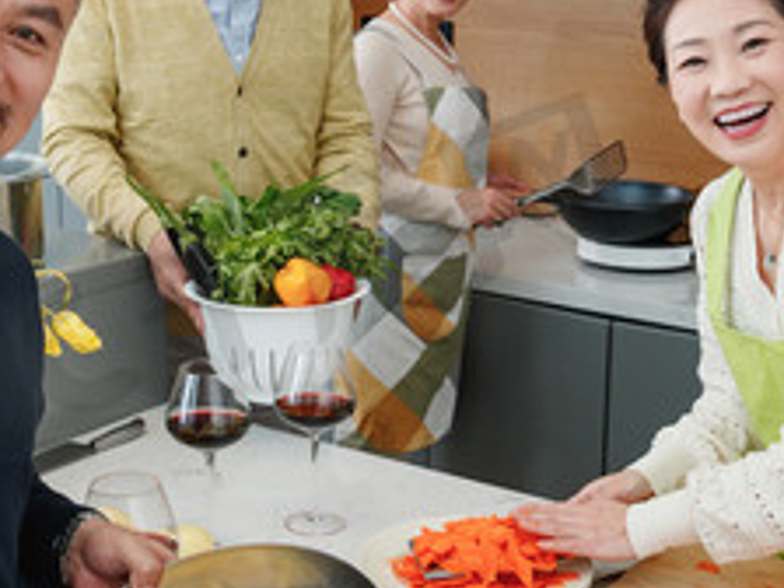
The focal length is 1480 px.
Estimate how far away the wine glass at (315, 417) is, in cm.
165.2
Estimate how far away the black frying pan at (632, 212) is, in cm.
303.1
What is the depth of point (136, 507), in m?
1.359
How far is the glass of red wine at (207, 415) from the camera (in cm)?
164.8
